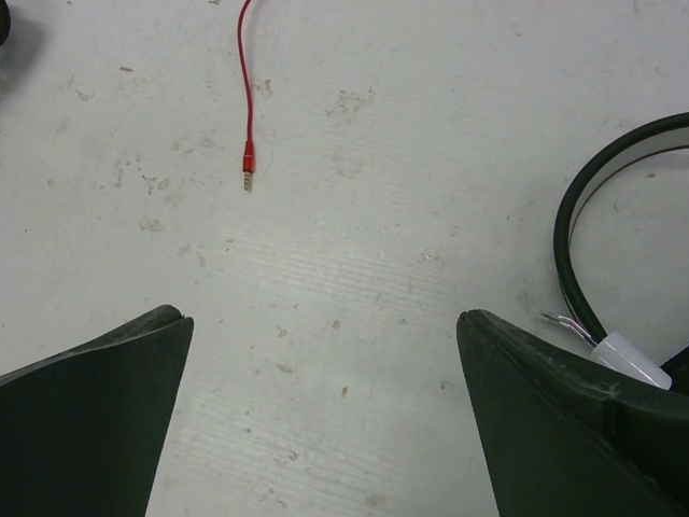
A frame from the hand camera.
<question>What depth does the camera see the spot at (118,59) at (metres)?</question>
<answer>Its depth is about 0.381 metres.</answer>
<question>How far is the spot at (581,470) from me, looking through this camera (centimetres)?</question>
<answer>The spot at (581,470) sits about 8.0 centimetres away.</answer>
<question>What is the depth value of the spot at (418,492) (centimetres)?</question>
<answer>Somewhere near 28.0 centimetres.</answer>
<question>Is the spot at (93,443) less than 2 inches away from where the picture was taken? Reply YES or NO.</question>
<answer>NO</answer>
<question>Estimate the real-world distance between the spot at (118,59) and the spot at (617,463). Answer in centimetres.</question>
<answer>Roughly 43.3 centimetres in a straight line.</answer>
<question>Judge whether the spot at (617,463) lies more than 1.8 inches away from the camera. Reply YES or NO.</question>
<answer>YES</answer>
